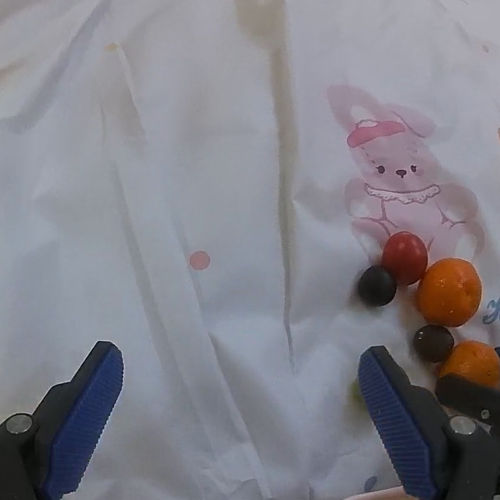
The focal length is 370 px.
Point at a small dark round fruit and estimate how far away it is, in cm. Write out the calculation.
Position in the image: (375, 285)
Edge pixels: (362, 301), (390, 273)
Size in the image = √((390 − 362)² + (301 − 273)²) = 40 px
True size ≈ 2.4 cm
Depth = focal length × true size ÷ size in the image = 370 × 2.4 ÷ 40 = 22.2 cm
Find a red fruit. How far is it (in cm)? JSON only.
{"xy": [405, 253], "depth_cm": 21.0}
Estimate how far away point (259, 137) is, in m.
0.228
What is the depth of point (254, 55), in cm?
25.3
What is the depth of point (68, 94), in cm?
21.5
